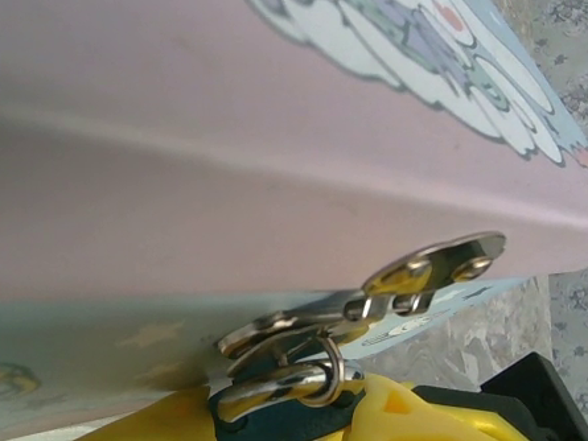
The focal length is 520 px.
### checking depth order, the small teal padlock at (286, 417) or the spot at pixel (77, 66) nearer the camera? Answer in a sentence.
In the depth comparison of the small teal padlock at (286, 417) and the spot at pixel (77, 66), the closer one is the spot at pixel (77, 66).

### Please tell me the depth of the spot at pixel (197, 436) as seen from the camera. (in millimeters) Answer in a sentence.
The camera sees the spot at pixel (197, 436) at a depth of 71mm.

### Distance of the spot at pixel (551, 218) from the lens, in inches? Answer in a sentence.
In this image, the depth of the spot at pixel (551, 218) is roughly 3.2in.

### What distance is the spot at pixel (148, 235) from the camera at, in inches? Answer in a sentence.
In camera coordinates, the spot at pixel (148, 235) has a depth of 1.8in.

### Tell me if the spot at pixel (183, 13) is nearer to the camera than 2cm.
No

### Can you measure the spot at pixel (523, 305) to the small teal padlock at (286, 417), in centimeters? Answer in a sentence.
From the spot at pixel (523, 305) to the small teal padlock at (286, 417) it is 47.7cm.

